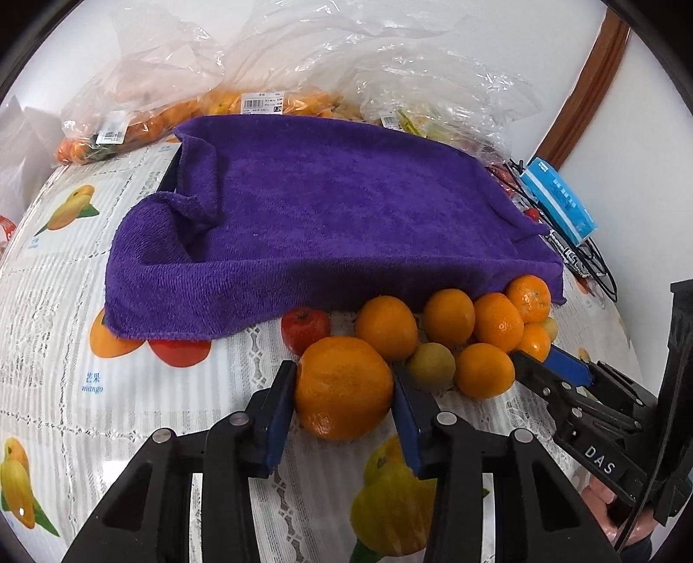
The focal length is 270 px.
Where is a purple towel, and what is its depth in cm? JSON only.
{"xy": [329, 225], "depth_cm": 18.2}
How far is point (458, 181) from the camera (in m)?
0.283
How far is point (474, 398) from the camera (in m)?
0.139
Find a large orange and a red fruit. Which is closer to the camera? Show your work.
Large orange: pixel (344, 386), depth: about 9.2 cm
Red fruit: pixel (306, 329), depth: about 12.0 cm
Depths: 9.2 < 12.0
Closer to the camera: large orange
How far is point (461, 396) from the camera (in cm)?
13.8
